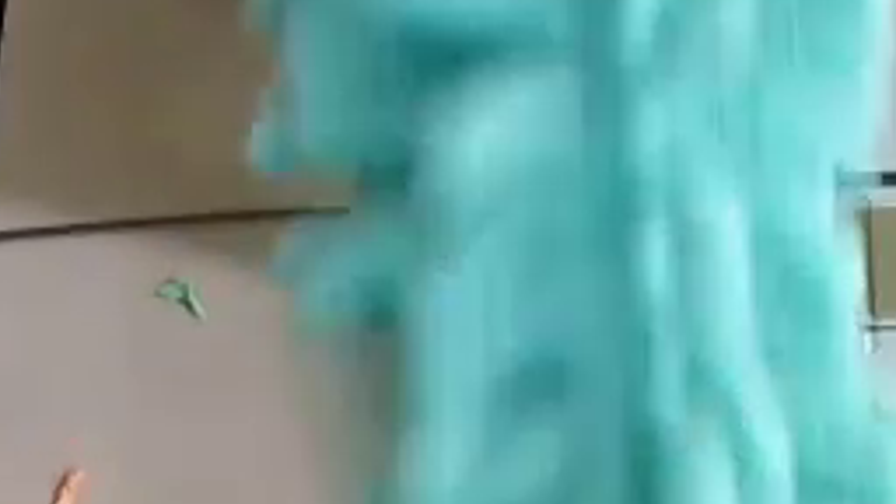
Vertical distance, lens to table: 305mm
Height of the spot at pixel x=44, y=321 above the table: 0mm
